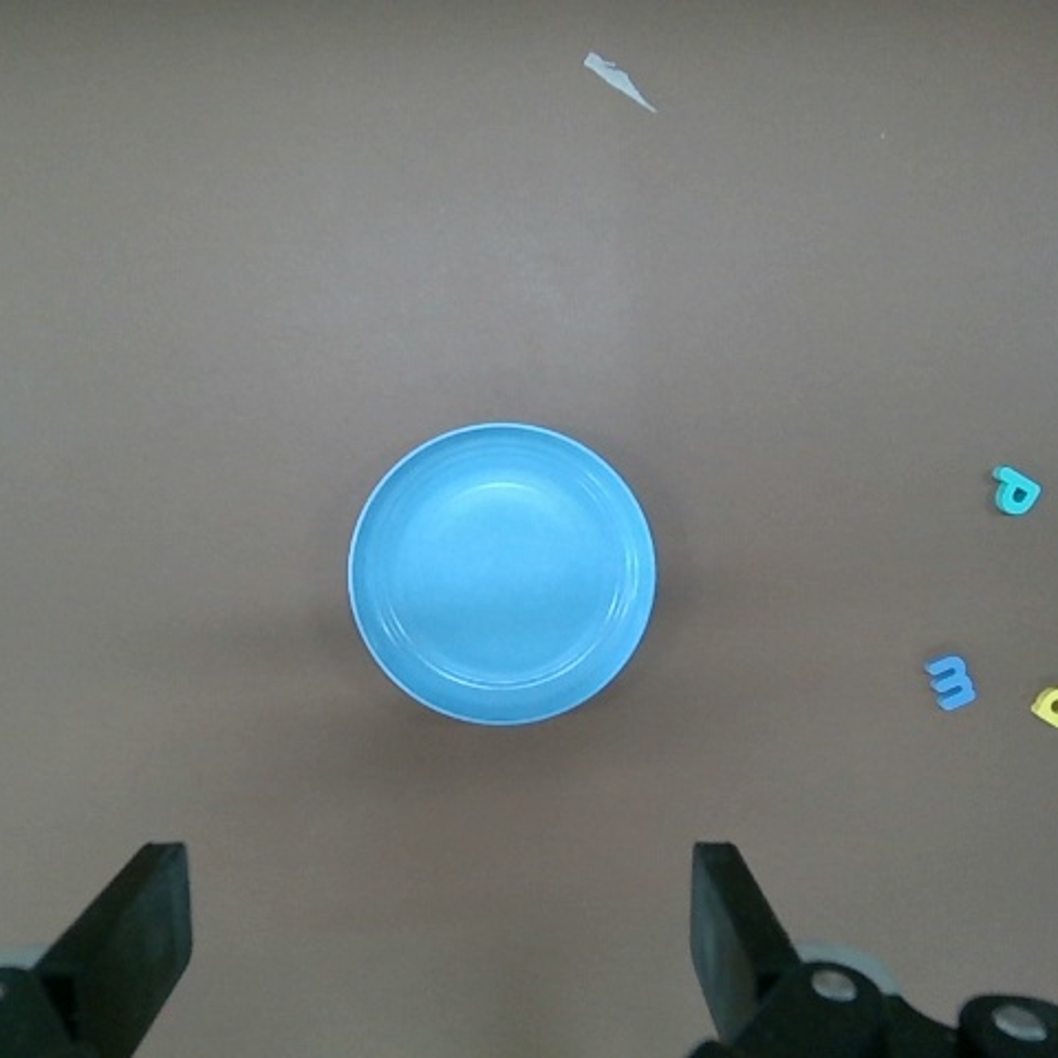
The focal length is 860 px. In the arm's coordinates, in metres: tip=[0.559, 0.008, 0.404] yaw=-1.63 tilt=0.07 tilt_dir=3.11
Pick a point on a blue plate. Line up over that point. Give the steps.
Blue plate: pixel (501, 574)
Going straight down, the gripper lands at: (479, 535)
Gap right in the image ≈ 0.014 m
Gap up in the image ≈ -0.026 m
Image right, in the arm's axes = (cos(yaw), sin(yaw)) = (cos(-1.63), sin(-1.63)) = (-0.059, -0.998)
Image up, in the arm's axes = (-sin(yaw), cos(yaw)) = (0.998, -0.059)
Move = gap right * image right + gap up * image up = 0.014 * (-0.059, -0.998) + (-0.026) * (0.998, -0.059) = (-0.027, -0.012) m
New position = tip + move = (0.559, 0.008) + (-0.027, -0.012) = (0.532, -0.004) m
Length of the move = sqrt((-0.027)^2 + (-0.012)^2) = 0.030 m
Lined up before moving (within 0.02 m)? 0.030 >= 0.02, so no
